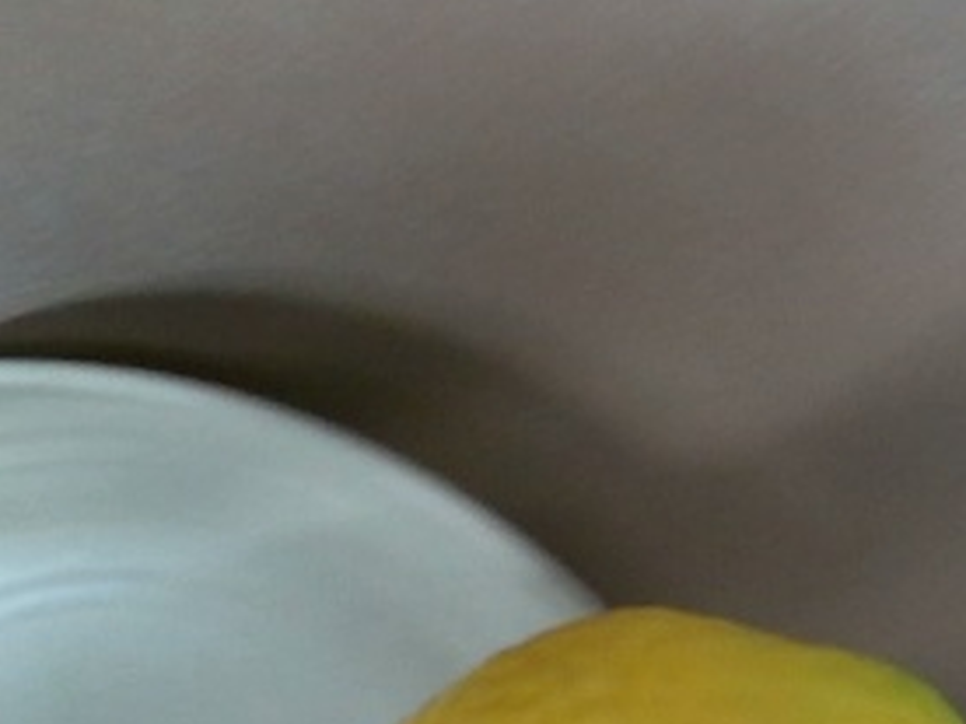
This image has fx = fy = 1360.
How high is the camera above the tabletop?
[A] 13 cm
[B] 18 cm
B
